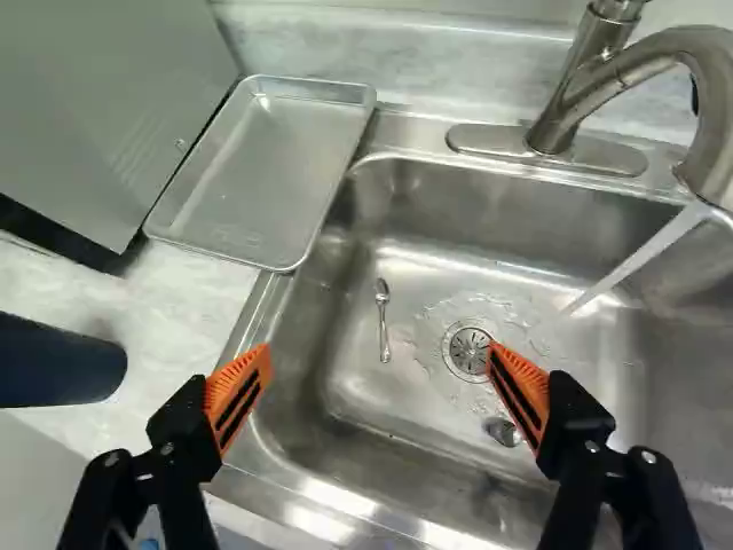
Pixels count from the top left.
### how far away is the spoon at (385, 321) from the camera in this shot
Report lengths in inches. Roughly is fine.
20 inches

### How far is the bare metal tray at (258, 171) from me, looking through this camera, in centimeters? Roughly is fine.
38 centimeters

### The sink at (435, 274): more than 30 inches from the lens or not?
Nope

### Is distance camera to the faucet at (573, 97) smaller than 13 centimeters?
Nope

